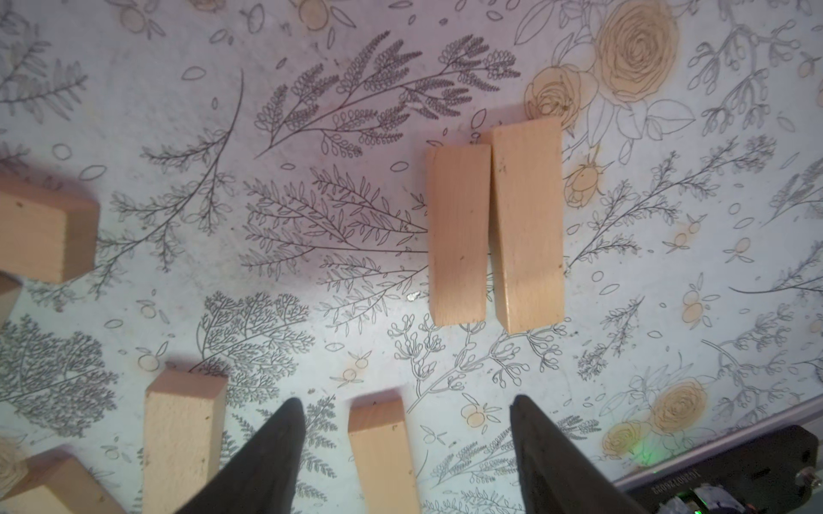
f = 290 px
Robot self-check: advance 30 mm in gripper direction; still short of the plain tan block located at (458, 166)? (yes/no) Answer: Yes.
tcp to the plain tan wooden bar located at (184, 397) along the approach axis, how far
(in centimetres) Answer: Roughly 2.8 cm.
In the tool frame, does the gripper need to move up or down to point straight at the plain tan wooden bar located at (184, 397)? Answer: Down.
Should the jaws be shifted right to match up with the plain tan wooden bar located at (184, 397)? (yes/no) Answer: No.
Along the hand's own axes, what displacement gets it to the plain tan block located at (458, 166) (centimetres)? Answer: Right by 2.0 cm / up by 6.4 cm / forward by 5.8 cm.
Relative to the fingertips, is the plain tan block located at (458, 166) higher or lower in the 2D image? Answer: Higher.
